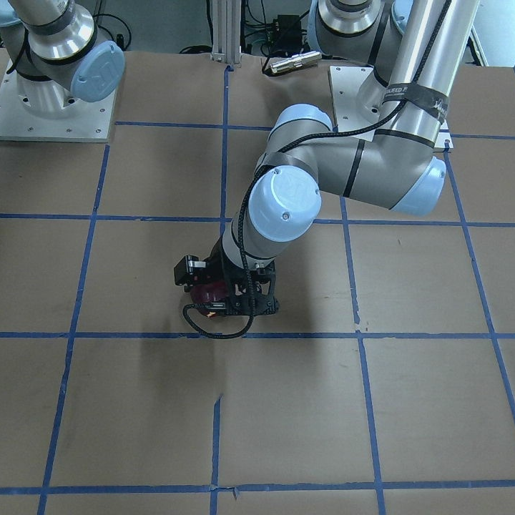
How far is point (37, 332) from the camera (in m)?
0.838
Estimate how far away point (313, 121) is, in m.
0.621
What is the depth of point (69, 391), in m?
0.796
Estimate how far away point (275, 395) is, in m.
0.803
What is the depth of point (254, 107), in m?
1.128
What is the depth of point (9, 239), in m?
0.932
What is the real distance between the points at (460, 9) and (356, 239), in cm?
46.6
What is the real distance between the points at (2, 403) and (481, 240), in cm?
89.8
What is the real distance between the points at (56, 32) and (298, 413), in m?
0.722
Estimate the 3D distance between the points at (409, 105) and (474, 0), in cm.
13.7
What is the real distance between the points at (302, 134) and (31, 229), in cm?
59.8
